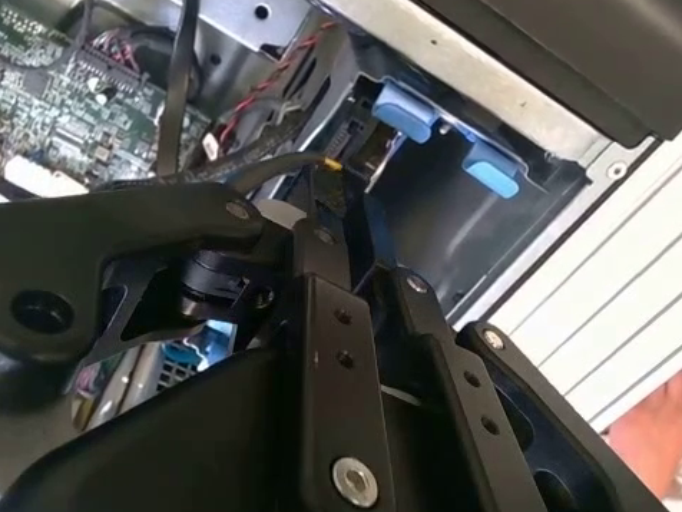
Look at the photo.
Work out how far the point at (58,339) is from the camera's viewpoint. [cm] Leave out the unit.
6.5

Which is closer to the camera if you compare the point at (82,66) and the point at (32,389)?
point at (32,389)

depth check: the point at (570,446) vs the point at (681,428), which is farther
point at (681,428)

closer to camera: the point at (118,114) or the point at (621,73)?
point at (621,73)

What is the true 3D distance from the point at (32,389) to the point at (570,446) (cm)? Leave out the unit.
8.5

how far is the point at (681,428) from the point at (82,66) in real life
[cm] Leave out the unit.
69.1

